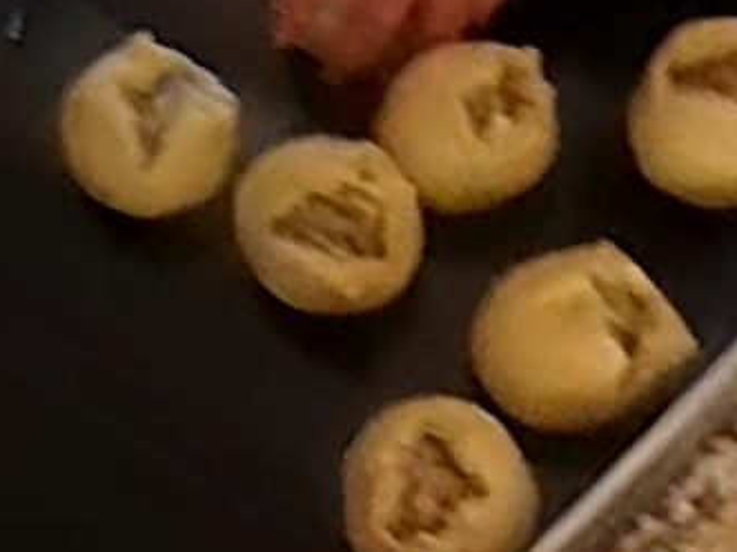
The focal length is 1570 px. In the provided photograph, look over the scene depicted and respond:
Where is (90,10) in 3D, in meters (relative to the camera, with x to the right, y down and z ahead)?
(-0.149, -0.142, 0.849)

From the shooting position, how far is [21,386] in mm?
844

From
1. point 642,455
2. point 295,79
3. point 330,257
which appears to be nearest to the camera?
point 642,455

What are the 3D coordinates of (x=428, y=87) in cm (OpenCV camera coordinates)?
(2.6, -8.0, 67.9)

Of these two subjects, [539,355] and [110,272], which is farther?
[110,272]

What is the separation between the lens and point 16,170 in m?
0.81

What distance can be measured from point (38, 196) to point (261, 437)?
19.3 centimetres

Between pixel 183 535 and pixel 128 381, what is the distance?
3.82 inches

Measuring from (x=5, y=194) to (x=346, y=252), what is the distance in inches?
9.00

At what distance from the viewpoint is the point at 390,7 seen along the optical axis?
70.0 cm

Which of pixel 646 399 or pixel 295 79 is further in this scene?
pixel 295 79

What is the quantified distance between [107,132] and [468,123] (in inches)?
6.21

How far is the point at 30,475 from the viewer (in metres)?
0.85

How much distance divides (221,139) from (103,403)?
23.1 centimetres

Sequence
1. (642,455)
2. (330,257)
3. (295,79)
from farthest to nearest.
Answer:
(295,79) → (330,257) → (642,455)

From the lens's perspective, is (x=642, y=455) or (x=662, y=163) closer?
(x=642, y=455)

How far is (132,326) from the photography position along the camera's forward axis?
2.848 ft

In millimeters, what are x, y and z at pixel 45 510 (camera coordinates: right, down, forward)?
(-179, 130, 863)

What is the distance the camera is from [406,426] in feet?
1.99

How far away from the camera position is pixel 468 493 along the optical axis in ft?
1.95

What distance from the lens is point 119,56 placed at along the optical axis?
0.69 meters

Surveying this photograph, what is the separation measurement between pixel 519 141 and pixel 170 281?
26.9 centimetres

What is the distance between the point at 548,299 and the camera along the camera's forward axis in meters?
0.62
